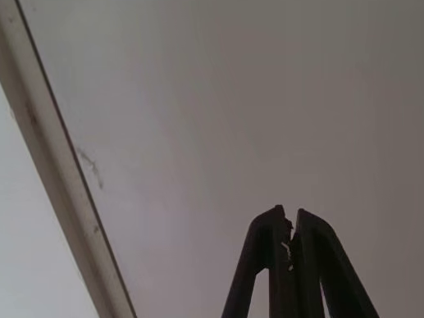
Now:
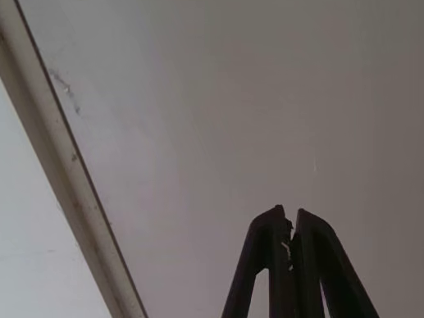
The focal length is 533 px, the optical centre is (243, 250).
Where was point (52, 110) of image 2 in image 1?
[77, 185]
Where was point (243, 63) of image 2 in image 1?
[257, 142]
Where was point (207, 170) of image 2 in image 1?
[222, 241]
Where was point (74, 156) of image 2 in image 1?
[95, 228]
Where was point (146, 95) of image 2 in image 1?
[165, 171]
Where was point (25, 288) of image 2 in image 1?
out of view
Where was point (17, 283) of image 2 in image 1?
out of view
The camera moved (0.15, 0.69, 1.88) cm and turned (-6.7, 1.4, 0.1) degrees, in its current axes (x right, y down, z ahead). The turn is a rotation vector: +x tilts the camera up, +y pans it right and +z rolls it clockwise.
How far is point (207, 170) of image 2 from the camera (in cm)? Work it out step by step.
In image 1: (222, 241)
Lens distortion: small
Without the rotation = (222, 241) rotated by (6.7, -1.4, -0.1) degrees = (209, 178)
Parallax in y = 178 - 170 = 8 px, too small to triangulate
Estimated depth: about 61.6 cm
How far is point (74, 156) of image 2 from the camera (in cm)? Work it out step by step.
In image 1: (95, 228)
Lens distortion: small
Without the rotation = (95, 228) rotated by (6.7, -1.4, -0.1) degrees = (79, 165)
Parallax in y = 165 - 156 = 9 px, too small to triangulate
Estimated depth: about 60.2 cm
